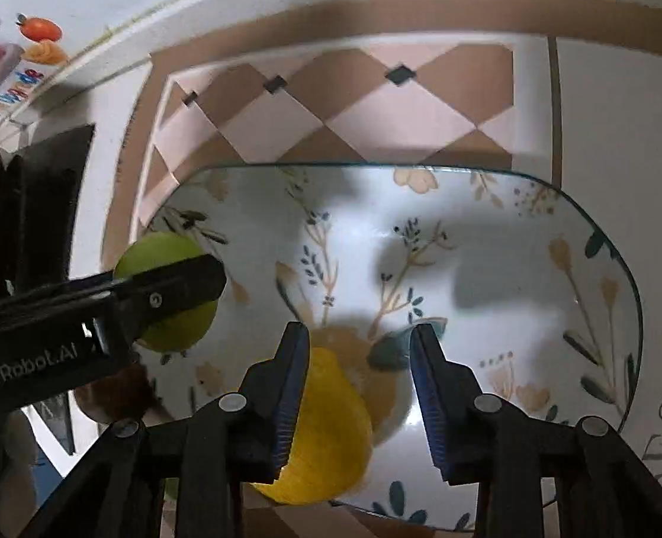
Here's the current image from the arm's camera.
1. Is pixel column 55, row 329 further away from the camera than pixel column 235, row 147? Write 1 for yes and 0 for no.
0
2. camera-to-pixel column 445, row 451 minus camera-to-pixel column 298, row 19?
-136 mm
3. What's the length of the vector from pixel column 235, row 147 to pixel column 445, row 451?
210 mm
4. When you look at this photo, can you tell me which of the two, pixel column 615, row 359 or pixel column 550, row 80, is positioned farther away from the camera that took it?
Pixel column 550, row 80
